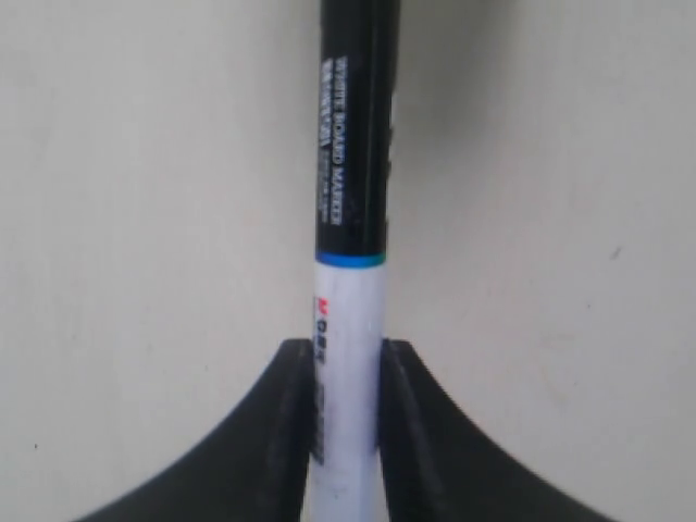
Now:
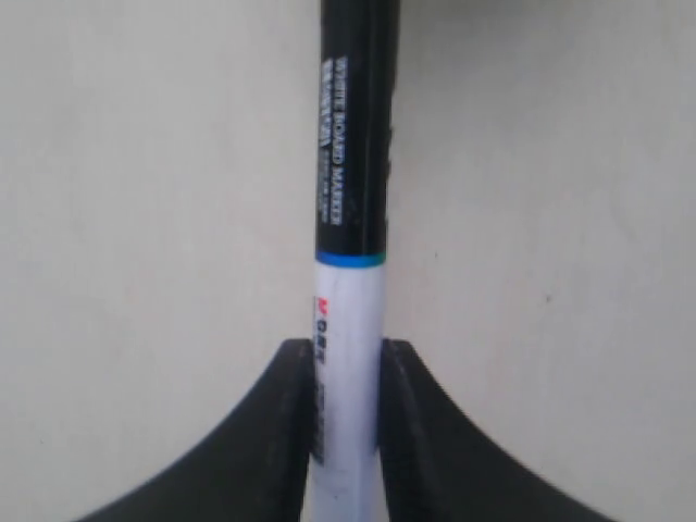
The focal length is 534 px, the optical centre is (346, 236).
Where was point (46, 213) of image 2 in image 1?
out of view
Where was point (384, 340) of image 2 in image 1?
on the gripper
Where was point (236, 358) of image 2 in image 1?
[190, 105]
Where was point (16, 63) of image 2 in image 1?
out of view
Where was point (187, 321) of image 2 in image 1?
[129, 59]
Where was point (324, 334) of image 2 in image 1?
moved
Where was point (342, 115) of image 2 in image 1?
moved
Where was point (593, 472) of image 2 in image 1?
[626, 183]
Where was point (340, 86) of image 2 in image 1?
moved
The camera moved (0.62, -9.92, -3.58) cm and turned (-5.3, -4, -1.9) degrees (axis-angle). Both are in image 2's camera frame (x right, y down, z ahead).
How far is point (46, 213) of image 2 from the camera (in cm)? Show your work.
Match in image 1: out of view, so can't triangulate
Depth ≈ 19.1 cm
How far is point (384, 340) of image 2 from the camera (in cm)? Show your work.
Match in image 1: it moves with the camera, so can't triangulate
Depth ≈ 11.3 cm
